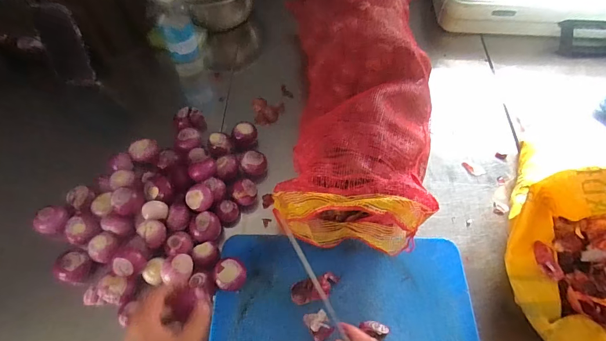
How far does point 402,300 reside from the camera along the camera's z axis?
1.822 ft

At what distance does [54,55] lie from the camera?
76.9cm

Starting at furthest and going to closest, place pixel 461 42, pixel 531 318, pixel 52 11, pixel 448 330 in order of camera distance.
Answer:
pixel 461 42 → pixel 52 11 → pixel 448 330 → pixel 531 318

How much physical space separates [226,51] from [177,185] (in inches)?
18.23

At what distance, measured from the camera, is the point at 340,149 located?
1.727 feet

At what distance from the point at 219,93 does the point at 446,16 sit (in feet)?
1.887

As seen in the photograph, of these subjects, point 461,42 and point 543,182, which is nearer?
point 543,182

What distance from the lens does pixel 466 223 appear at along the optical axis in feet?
2.090

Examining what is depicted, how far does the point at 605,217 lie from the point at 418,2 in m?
0.743

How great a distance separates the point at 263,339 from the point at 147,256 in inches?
9.02

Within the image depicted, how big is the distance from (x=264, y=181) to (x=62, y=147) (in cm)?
46.7

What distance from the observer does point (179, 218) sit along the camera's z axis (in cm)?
59.9

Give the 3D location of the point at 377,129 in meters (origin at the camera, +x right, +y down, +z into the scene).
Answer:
(0.117, -0.064, 0.558)

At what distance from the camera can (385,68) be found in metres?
0.684

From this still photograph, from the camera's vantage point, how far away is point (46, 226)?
599 millimetres

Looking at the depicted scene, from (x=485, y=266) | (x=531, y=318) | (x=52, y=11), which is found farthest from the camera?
(x=52, y=11)

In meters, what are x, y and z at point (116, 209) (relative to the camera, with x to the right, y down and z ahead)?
(-0.302, 0.064, 0.577)

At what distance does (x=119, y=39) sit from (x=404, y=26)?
0.641 metres

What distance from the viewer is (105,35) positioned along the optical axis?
79.5 centimetres

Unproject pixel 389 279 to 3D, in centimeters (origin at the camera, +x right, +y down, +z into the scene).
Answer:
(13.8, 17.6, 57.1)

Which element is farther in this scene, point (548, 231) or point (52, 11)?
point (52, 11)

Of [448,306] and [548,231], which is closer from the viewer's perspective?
[548,231]

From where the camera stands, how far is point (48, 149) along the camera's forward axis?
2.492 feet
